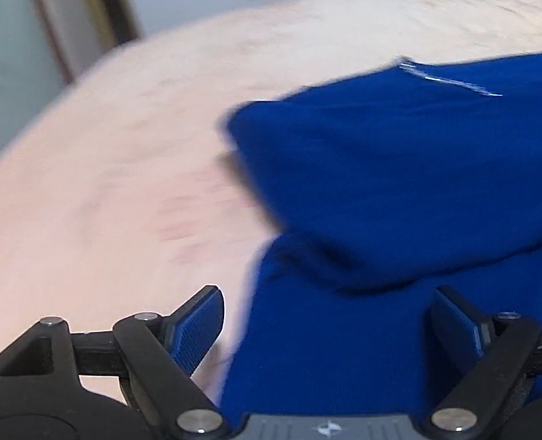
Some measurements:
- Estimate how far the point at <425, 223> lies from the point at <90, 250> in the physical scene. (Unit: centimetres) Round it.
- 20 centimeters
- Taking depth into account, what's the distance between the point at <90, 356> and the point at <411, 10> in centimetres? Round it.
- 52 centimeters
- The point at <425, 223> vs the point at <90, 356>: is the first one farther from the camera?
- yes
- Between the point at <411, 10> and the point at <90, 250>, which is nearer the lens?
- the point at <90, 250>
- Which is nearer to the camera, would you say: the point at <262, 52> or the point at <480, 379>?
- the point at <480, 379>
